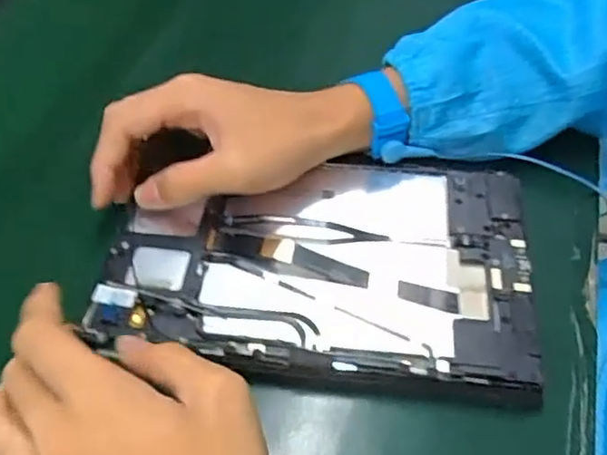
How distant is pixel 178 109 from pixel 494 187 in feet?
0.656

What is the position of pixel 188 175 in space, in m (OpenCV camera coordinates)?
(-0.067, -0.030, 0.357)

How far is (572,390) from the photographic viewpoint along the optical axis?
32.1cm

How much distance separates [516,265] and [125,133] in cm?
23.7

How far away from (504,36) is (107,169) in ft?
0.878

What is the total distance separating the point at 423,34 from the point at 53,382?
30.6 cm

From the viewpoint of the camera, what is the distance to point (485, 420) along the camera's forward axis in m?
0.317

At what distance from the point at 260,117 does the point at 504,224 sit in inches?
6.29

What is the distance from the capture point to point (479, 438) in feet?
1.022

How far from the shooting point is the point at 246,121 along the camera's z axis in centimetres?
36.6

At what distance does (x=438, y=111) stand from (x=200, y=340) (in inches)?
8.14

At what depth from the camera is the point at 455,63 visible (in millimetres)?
395

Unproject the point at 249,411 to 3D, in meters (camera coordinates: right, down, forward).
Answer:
(-0.023, 0.080, 0.267)

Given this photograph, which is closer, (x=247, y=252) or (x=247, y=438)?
(x=247, y=438)

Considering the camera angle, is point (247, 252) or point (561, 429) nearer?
point (561, 429)

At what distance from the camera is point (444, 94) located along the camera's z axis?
0.392m

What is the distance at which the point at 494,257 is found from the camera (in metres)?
0.353

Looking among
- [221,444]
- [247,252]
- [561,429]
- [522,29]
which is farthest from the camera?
[522,29]

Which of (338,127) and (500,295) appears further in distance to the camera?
(338,127)

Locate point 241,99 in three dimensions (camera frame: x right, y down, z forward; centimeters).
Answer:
(-3.8, -7.9, 38.1)

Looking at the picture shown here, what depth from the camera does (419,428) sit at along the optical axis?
318 millimetres

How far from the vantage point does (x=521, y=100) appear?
15.72 inches

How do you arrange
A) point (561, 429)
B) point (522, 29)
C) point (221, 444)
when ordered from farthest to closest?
point (522, 29), point (561, 429), point (221, 444)
